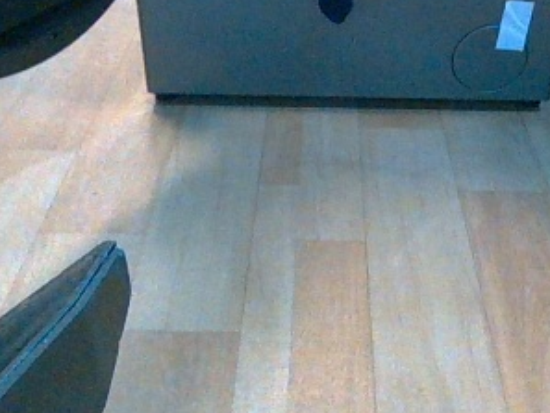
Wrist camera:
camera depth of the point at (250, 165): 105.6 cm
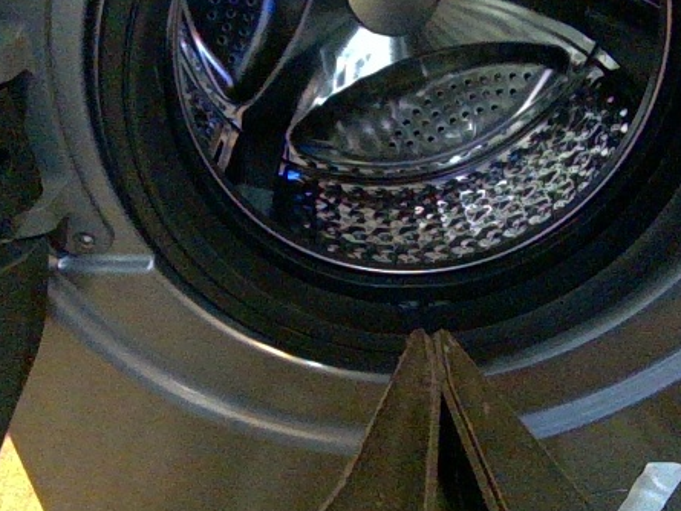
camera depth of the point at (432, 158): 79.6 cm
